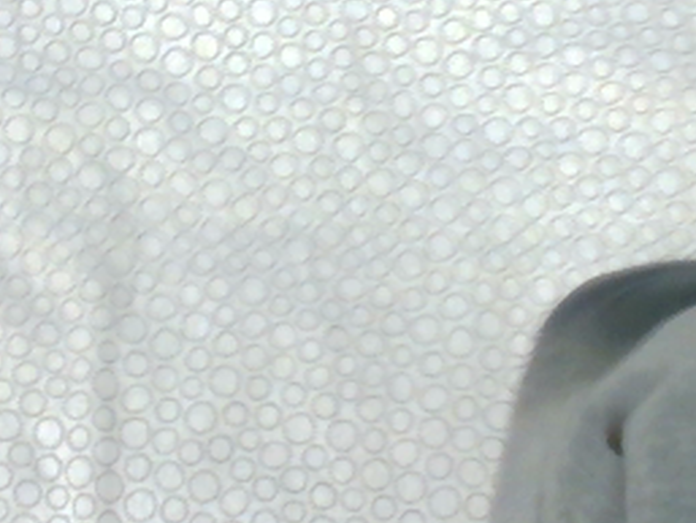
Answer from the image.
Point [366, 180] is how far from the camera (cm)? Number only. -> 76.5
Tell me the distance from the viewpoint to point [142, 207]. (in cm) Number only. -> 76.3
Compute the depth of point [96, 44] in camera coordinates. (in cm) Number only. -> 77.0
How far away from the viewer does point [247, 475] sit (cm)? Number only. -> 74.8
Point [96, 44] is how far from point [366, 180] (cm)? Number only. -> 14.4
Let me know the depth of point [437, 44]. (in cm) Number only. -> 77.0
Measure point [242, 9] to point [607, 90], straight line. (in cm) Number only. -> 17.6
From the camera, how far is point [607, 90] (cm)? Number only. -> 77.2
